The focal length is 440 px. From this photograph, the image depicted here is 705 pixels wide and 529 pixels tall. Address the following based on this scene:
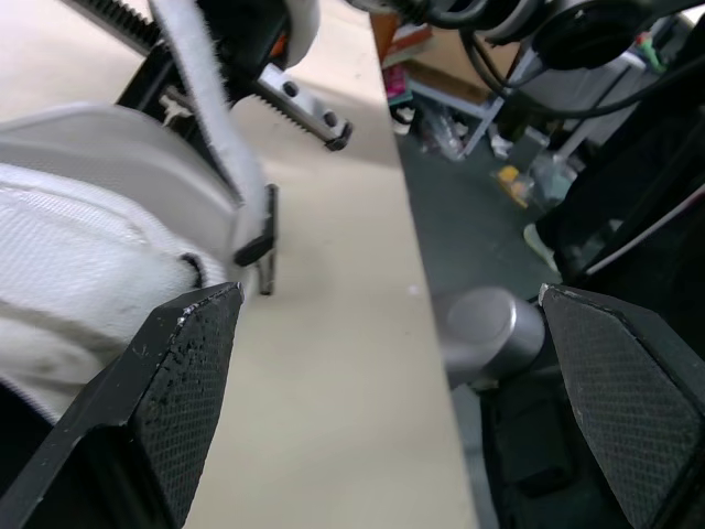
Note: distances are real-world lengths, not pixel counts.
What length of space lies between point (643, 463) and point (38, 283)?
10.5cm

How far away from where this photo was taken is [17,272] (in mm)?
74

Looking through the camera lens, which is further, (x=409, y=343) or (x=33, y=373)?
(x=409, y=343)

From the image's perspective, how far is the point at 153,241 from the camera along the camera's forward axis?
0.310ft

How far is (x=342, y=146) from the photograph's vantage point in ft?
0.598

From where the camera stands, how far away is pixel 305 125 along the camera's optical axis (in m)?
0.175

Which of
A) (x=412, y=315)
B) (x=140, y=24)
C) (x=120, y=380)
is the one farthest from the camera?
(x=412, y=315)

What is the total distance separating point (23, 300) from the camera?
73 millimetres

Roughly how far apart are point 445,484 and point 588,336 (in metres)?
0.106

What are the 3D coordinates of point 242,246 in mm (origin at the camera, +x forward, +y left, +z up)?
(142, 36, 6)

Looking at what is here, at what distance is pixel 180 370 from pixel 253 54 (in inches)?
4.87

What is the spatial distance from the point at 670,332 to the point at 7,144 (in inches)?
5.30

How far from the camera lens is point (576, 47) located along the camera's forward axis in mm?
259

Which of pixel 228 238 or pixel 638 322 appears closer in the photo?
pixel 638 322

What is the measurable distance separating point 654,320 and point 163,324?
8.3 cm

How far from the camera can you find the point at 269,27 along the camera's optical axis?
15.3 centimetres

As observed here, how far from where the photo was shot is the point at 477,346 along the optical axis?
1.255ft

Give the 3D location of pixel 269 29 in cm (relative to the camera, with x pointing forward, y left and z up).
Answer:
(15.3, 3.0, 8.4)

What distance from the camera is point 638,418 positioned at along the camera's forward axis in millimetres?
69

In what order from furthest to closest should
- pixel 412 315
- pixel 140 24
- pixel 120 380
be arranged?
pixel 412 315
pixel 140 24
pixel 120 380

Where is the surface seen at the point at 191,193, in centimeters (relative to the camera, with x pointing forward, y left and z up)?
(12.8, 4.8, 2.1)

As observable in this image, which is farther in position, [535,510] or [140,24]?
[535,510]

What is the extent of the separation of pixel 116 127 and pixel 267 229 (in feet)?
0.175
